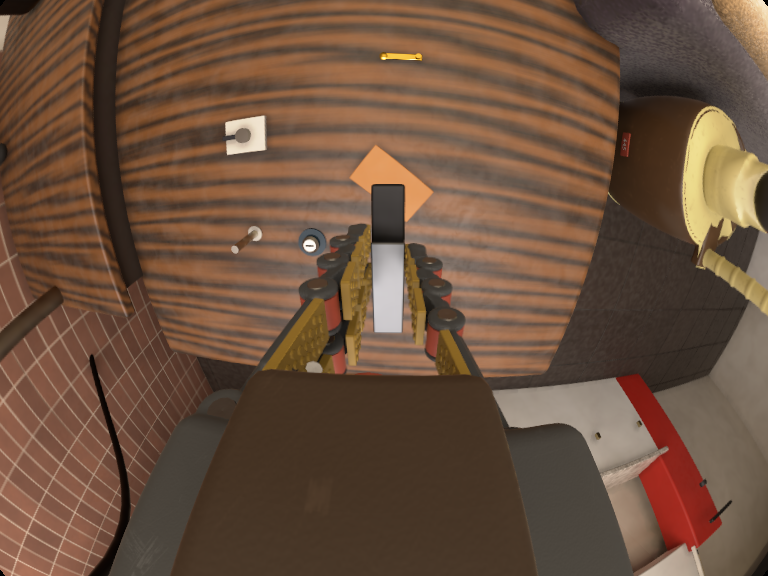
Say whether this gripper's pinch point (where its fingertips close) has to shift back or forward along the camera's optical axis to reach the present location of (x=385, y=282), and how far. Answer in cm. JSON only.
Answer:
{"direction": "forward", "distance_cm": 2.3}

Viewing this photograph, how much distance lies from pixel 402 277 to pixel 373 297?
25 millimetres

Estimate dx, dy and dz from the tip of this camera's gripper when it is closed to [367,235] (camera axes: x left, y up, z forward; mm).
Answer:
(11, 19, -6)

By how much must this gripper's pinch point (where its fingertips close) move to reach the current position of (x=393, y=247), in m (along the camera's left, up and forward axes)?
(-0.004, 0.014, 0.010)

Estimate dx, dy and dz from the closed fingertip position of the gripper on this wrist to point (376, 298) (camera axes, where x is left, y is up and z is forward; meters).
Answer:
(0.007, -0.018, 0.029)

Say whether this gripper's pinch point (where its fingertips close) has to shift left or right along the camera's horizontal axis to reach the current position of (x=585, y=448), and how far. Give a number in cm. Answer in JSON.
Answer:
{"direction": "right", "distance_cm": 3.7}

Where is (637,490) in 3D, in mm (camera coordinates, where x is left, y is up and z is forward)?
(-2081, -1662, 1254)

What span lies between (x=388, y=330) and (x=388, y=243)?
6.8 cm

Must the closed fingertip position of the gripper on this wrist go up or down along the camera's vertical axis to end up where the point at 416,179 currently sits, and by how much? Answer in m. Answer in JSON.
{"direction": "up", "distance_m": 0.189}

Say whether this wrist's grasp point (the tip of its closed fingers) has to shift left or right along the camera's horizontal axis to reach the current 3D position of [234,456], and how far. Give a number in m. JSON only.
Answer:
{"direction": "left", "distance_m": 0.017}

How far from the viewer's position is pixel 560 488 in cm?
3.4

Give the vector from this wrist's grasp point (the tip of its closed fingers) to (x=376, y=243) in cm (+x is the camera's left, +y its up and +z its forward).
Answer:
(0.7, 1.7, 0.9)

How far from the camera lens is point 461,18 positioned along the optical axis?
1.135 ft

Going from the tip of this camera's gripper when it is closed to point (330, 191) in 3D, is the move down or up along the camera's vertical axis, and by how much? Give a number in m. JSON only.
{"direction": "up", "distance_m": 0.175}

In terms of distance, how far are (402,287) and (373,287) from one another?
0.064ft

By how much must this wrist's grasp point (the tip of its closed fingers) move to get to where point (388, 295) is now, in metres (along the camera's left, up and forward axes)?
(-0.001, -0.016, 0.028)

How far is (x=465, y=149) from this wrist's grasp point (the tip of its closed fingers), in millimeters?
422

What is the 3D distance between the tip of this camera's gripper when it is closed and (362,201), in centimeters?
40.0

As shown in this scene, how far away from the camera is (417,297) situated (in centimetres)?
12.3

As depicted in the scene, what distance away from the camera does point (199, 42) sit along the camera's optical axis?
0.352 meters
